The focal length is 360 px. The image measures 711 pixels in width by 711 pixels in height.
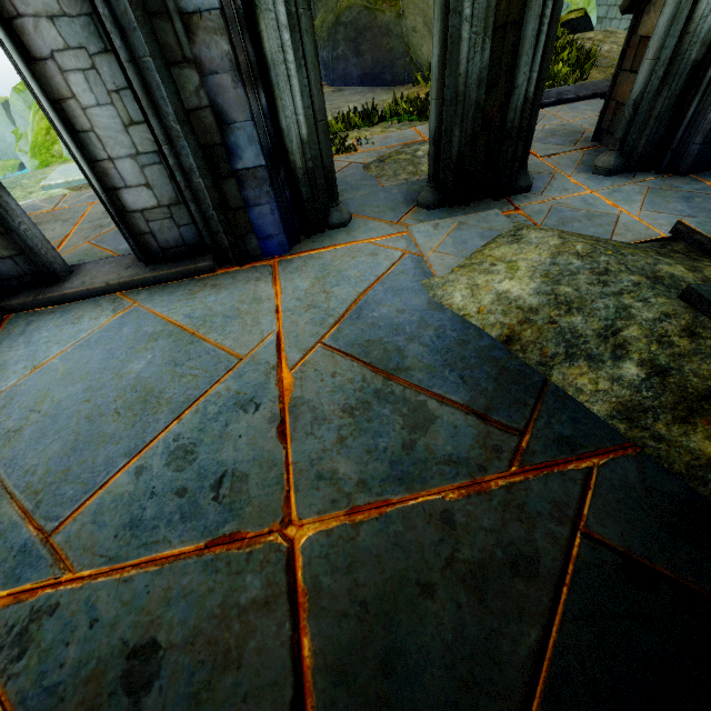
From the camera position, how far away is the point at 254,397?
2541 mm

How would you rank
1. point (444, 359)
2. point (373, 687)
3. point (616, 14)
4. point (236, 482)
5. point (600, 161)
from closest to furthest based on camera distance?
point (373, 687)
point (236, 482)
point (444, 359)
point (600, 161)
point (616, 14)

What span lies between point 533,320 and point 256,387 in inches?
82.1

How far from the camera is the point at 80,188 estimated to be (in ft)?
21.8

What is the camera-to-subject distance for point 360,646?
1547 mm

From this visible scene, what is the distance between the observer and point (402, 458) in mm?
2105

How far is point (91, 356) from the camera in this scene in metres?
3.04

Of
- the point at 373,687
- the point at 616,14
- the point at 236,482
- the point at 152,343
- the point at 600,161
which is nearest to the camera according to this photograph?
the point at 373,687

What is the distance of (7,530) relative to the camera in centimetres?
208

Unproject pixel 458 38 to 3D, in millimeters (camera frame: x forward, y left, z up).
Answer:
(3115, -900, 2779)

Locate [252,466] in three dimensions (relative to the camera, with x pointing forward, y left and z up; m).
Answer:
(2.18, 0.63, -0.68)

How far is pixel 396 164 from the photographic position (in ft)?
16.4

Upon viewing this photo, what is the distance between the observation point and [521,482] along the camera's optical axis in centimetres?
193

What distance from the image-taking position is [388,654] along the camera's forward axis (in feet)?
4.98

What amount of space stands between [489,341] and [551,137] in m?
4.42

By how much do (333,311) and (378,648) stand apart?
2274 millimetres

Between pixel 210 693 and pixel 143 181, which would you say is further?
pixel 143 181

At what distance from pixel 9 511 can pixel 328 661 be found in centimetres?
211

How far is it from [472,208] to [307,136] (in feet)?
6.41

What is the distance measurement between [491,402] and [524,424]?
0.23 metres

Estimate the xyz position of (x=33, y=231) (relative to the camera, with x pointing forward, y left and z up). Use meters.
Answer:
(3.35, 3.03, 1.17)

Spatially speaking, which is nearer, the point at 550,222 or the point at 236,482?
the point at 236,482
